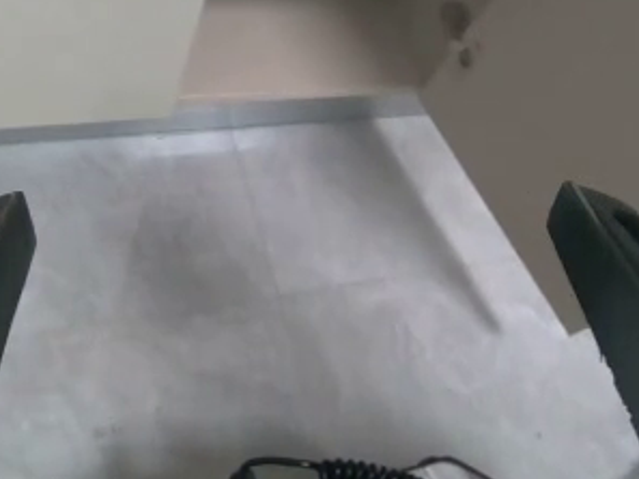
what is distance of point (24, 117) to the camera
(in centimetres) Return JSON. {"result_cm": 75.8}
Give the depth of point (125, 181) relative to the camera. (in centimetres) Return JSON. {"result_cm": 92.9}
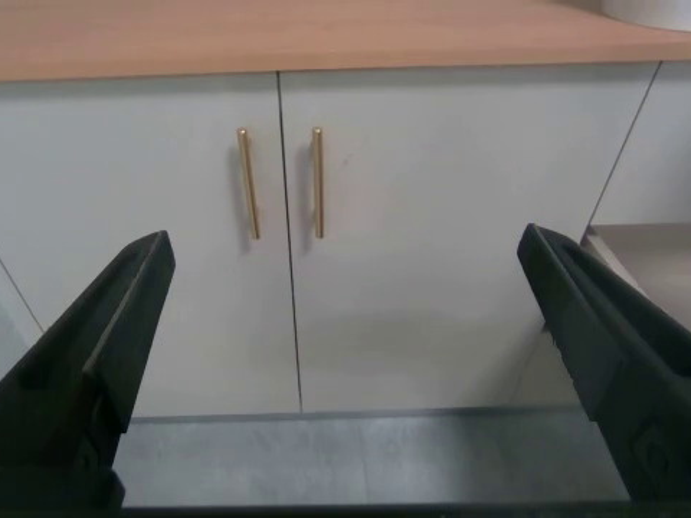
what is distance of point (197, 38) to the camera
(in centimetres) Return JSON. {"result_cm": 47.7}
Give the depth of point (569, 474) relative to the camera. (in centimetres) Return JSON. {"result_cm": 94.2}
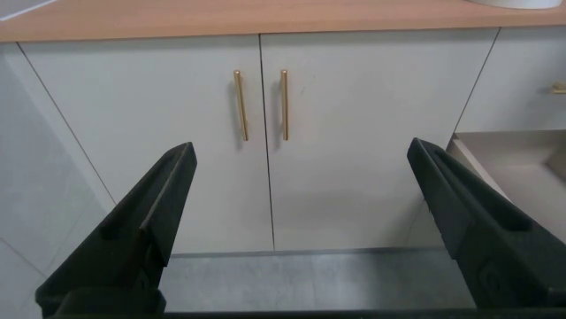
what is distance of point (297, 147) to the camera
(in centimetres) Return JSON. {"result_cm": 61.9}
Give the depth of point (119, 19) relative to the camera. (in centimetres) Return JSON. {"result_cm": 46.0}
